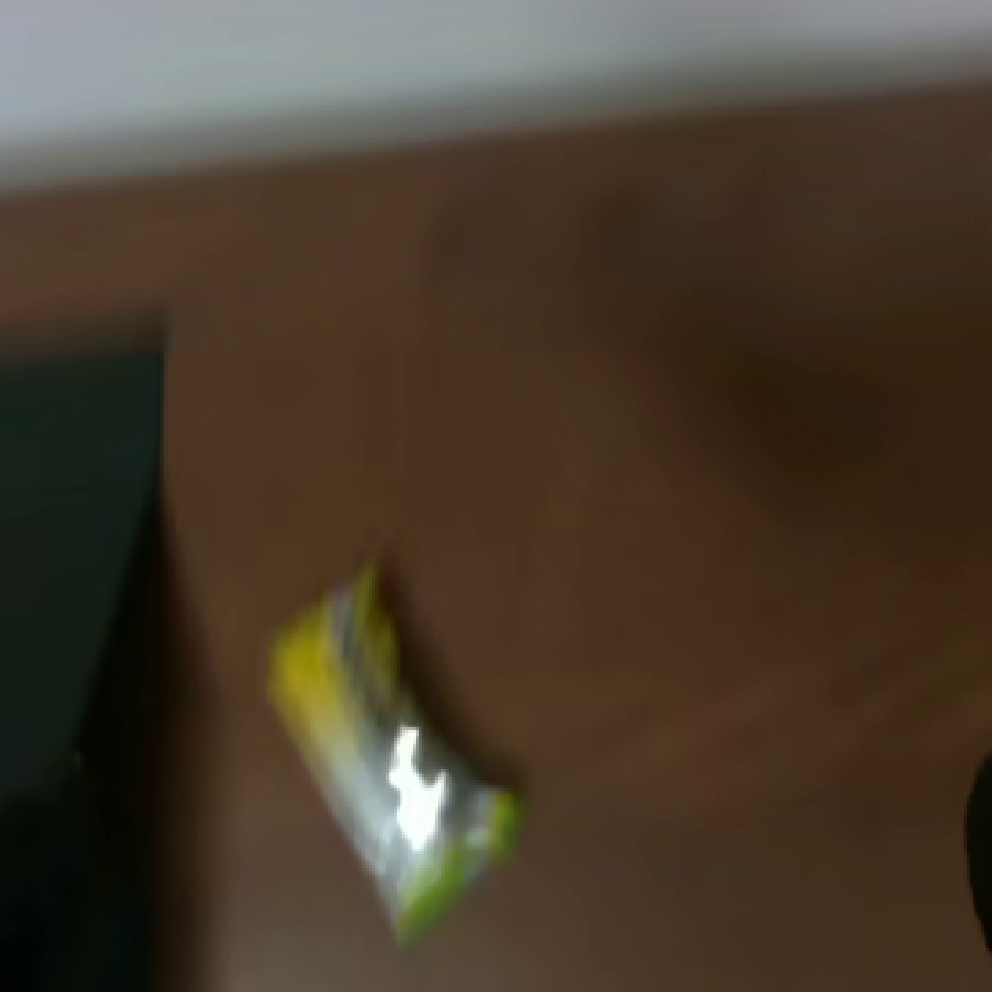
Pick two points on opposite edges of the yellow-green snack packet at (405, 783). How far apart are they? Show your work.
True size ≈ 12.6 cm
Opposite edges: (303, 615), (468, 886)
Apparent size = √((468 − 303)² + (886 − 615)²) = 317 px
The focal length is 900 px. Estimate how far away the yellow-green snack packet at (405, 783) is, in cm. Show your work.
Distance from the camera = focal length × true size / apparent size = 900 × 12.6 / 317 = 35.8 cm
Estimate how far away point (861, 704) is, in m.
0.359
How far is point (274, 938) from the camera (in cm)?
33.9
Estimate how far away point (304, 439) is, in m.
0.399
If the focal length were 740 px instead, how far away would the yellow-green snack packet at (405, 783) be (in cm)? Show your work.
Distance from the camera = focal length × true size / apparent size = 740 × 12.6 / 317 = 29.4 cm
